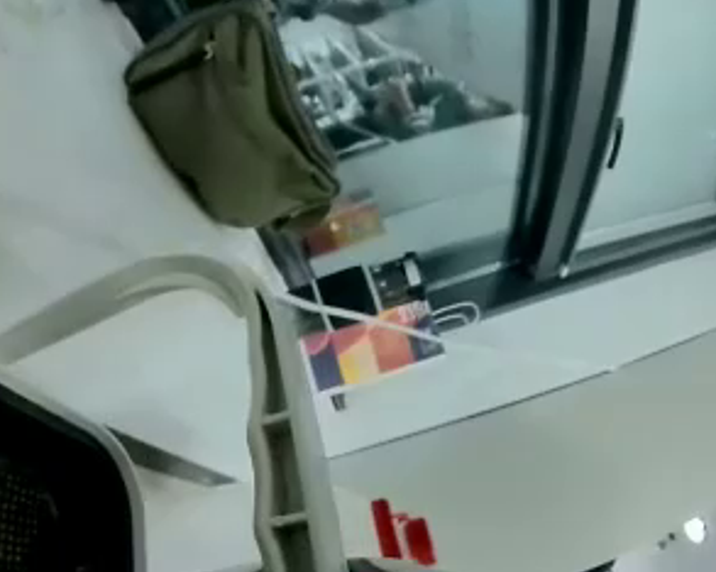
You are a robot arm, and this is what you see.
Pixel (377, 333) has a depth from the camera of 778 mm.
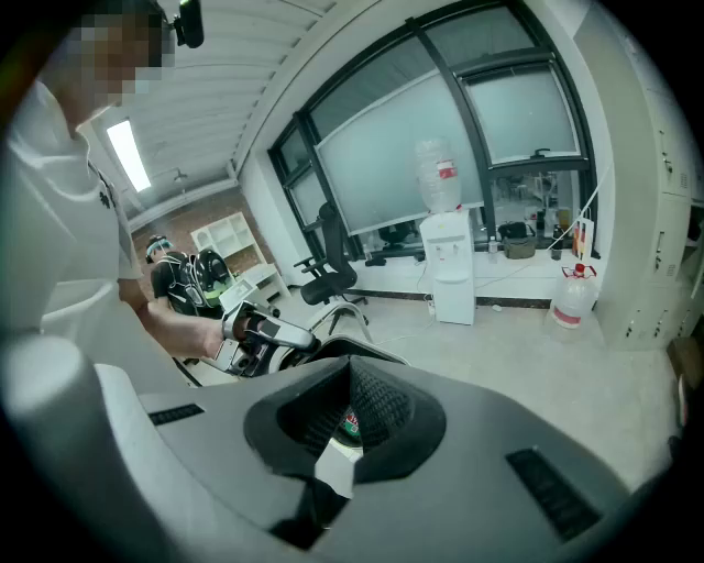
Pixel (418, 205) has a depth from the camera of 1488 mm.
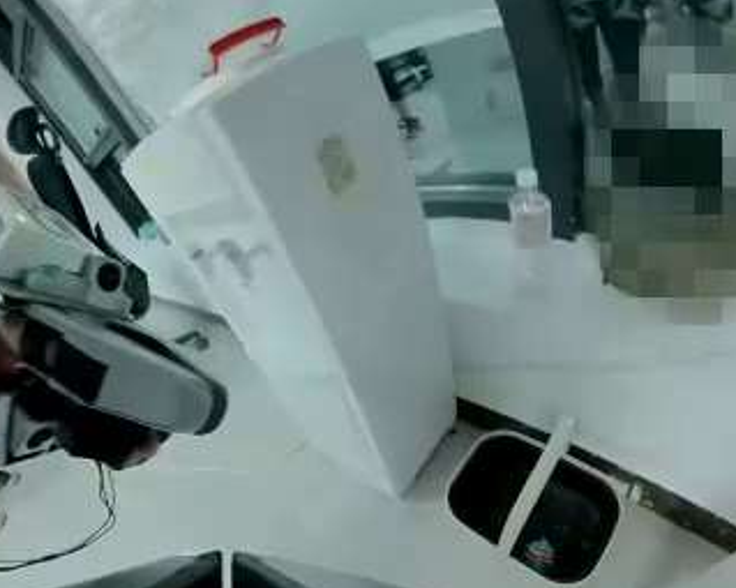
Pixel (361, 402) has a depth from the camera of 549 mm.
